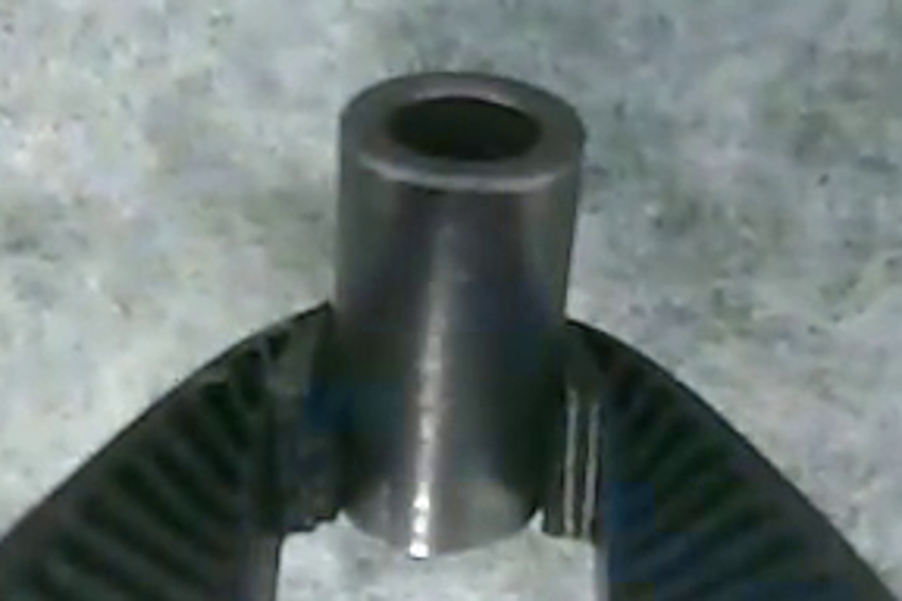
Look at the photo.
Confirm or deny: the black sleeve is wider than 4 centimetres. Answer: no
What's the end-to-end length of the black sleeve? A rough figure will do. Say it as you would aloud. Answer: four centimetres
